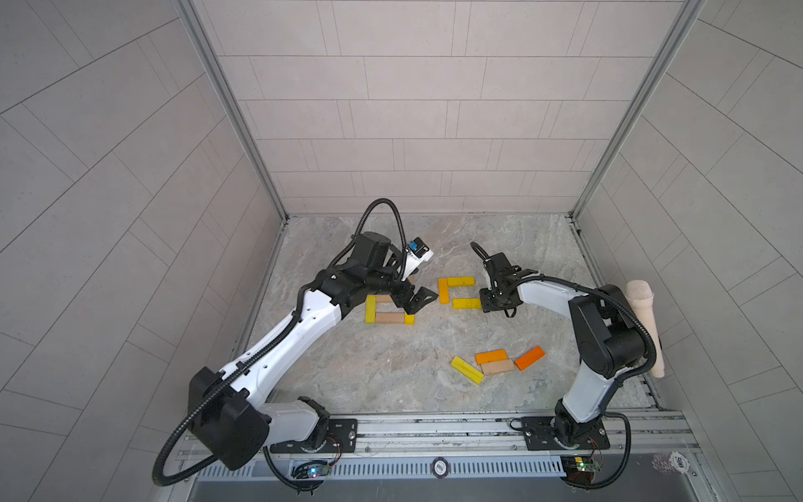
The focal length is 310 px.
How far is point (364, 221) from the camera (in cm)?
58.0
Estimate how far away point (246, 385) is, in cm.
40.2
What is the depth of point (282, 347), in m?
0.45
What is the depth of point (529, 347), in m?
0.90
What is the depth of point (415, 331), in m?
0.92
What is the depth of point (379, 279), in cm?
62.3
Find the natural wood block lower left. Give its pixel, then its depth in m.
(382, 317), 0.943 m
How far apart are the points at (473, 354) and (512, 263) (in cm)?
35.8
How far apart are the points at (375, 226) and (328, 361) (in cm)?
52.6
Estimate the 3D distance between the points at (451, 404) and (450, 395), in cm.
2.1
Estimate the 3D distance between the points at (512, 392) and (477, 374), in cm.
10.3
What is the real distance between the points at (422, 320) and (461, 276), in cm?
21.0
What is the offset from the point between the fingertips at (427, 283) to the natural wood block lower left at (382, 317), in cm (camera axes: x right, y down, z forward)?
-13.2, 13.3, 20.4
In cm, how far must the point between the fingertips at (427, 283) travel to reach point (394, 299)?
10.5
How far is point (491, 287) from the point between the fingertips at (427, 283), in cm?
16.2
